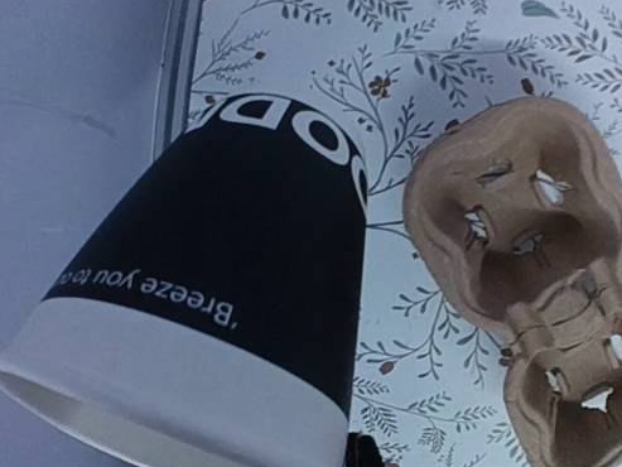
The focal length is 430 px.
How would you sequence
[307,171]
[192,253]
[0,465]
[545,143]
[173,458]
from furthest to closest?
[0,465]
[545,143]
[173,458]
[307,171]
[192,253]

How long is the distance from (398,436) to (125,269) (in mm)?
251

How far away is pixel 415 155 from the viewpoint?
237mm

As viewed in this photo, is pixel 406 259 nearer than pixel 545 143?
No

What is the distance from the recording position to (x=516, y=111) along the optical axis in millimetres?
173

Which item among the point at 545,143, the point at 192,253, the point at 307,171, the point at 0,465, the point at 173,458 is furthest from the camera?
the point at 0,465

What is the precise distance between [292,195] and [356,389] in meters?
0.213

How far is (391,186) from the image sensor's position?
0.244 metres

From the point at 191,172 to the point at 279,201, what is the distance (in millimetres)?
20

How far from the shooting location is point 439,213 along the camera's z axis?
0.205 meters

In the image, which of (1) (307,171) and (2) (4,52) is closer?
(1) (307,171)

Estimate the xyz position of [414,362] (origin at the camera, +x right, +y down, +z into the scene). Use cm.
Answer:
(6.4, 8.1, 25.4)

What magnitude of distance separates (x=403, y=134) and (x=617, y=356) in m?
0.192

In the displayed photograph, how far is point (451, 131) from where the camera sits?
0.183m

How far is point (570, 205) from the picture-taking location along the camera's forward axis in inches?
7.85

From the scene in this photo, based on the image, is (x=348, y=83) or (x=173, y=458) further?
(x=348, y=83)

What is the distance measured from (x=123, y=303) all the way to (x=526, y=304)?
190 millimetres

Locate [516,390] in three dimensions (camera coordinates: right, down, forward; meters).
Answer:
(0.105, 0.081, 0.194)

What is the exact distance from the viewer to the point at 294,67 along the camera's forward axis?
25.2cm

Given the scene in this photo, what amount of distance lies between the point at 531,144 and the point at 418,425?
0.622 ft

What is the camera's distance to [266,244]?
0.260 ft

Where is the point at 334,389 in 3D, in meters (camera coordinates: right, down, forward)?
(0.004, 0.028, 0.073)

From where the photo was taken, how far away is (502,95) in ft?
0.708
